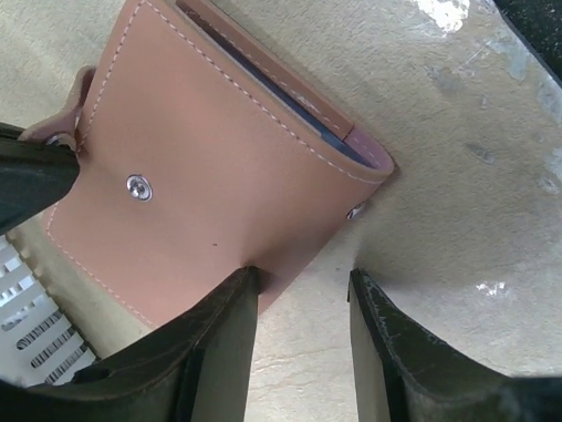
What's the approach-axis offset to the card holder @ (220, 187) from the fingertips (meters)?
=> 0.009 m
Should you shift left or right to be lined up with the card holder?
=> Left
